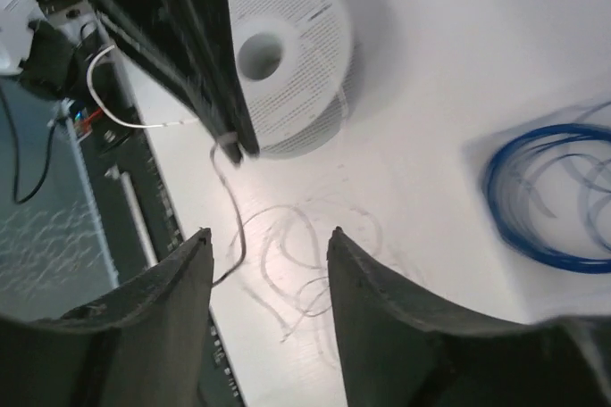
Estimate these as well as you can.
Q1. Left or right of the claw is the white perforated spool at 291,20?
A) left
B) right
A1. B)

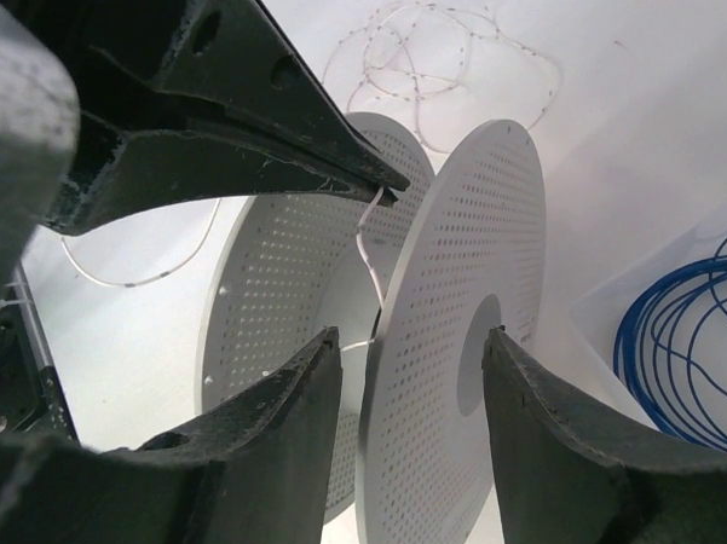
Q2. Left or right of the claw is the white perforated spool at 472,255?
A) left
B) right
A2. B)

